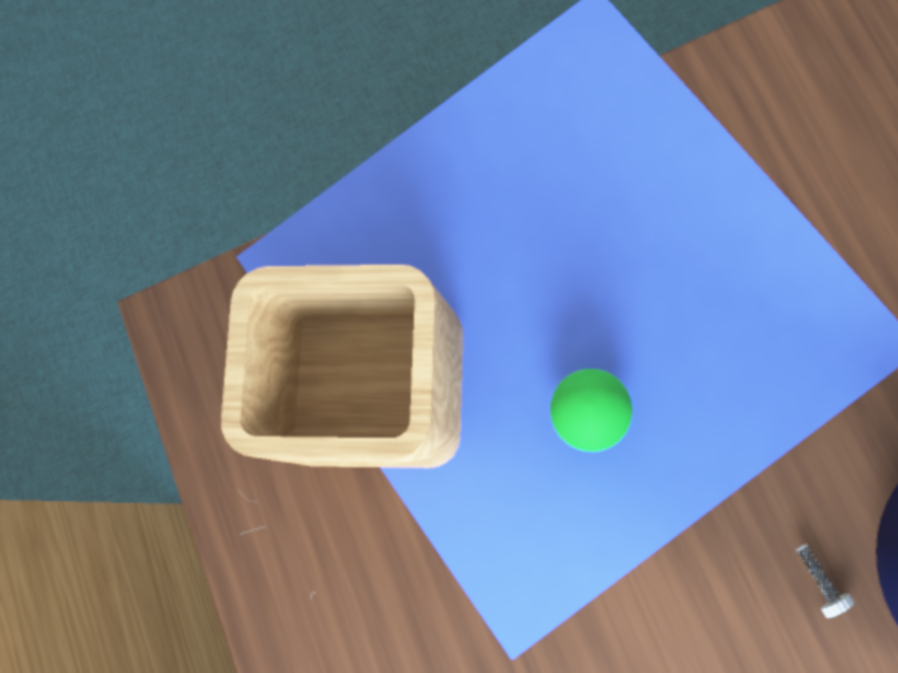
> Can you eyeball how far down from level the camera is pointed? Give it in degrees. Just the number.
75
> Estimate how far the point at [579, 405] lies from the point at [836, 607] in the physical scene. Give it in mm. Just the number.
147
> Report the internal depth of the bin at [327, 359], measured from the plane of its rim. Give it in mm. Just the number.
71
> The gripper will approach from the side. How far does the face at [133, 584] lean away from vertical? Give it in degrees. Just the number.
0
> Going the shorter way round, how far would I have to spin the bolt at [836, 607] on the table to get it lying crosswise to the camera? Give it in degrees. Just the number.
61
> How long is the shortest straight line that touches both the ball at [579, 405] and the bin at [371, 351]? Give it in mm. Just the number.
47
